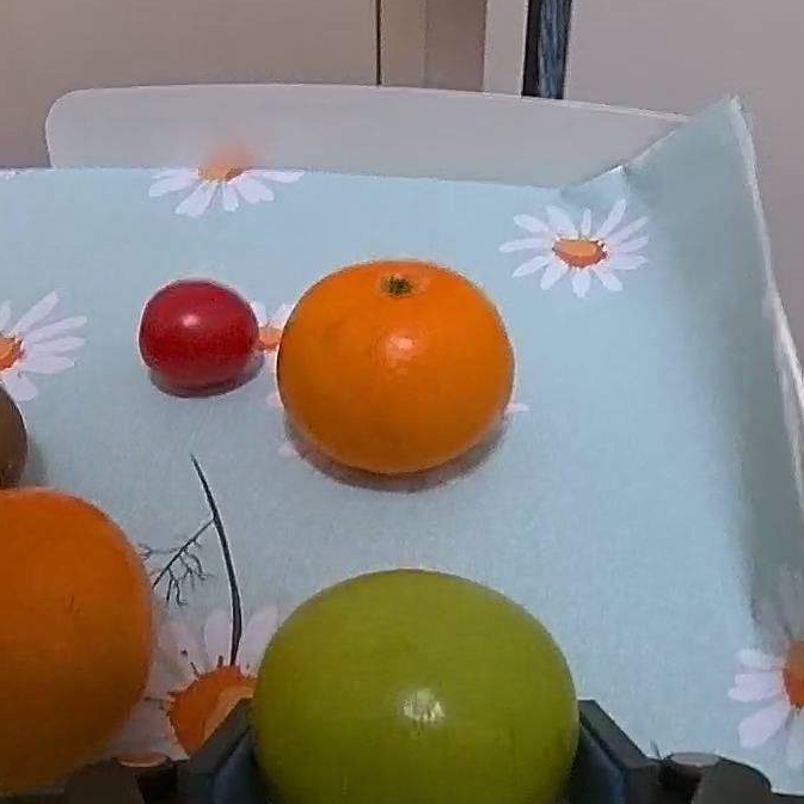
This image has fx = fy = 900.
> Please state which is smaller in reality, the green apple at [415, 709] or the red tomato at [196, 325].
the red tomato
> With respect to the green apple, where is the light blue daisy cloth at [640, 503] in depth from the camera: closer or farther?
farther
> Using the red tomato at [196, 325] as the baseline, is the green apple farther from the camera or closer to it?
closer
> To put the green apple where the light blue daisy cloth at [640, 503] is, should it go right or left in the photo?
right
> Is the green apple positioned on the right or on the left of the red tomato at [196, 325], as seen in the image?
right
